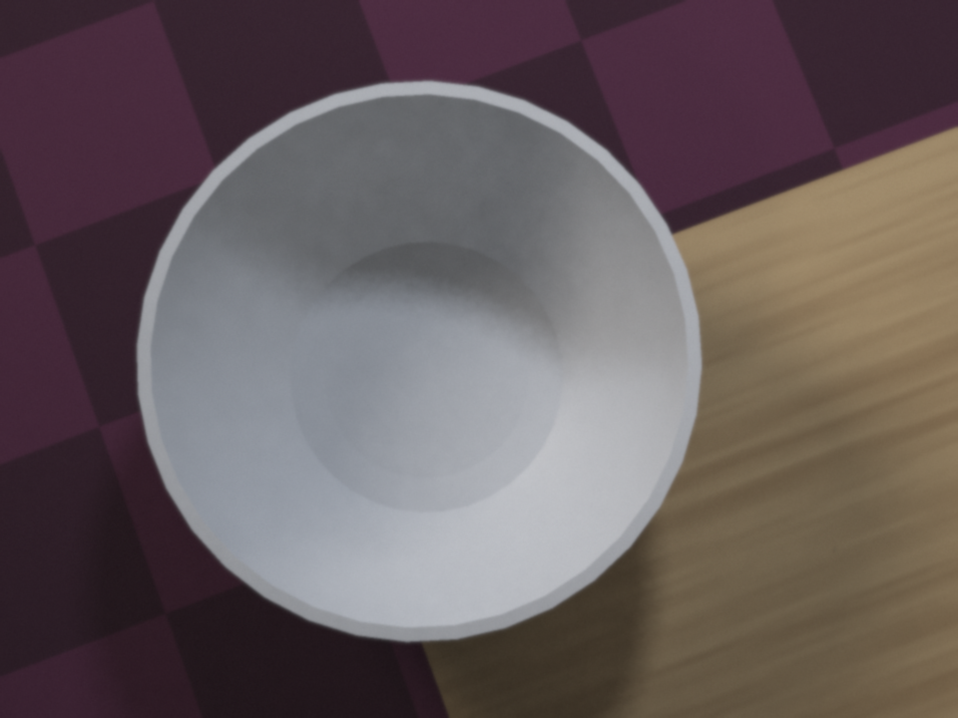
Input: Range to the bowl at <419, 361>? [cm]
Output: 41.9 cm
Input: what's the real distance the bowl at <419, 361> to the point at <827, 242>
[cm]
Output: 10.4 cm
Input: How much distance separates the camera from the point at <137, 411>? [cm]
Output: 42.3 cm
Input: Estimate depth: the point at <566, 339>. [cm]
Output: 41.6 cm
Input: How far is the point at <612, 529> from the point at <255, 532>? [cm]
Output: 8.0 cm
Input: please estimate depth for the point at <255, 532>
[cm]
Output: 39.0 cm
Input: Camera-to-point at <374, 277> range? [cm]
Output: 42.1 cm
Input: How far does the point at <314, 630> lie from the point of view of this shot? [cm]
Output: 41.5 cm
